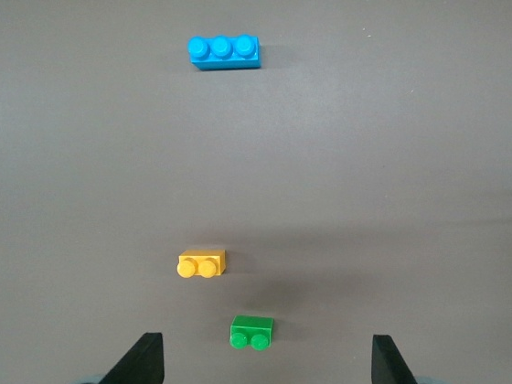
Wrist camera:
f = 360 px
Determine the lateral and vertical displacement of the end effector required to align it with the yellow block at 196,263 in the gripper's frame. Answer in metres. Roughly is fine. It's 0.13 m to the left and 0.05 m down.
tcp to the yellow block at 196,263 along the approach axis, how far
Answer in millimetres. Around 354 mm forward.
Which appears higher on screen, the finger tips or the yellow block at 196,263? The yellow block at 196,263 is higher in the frame.
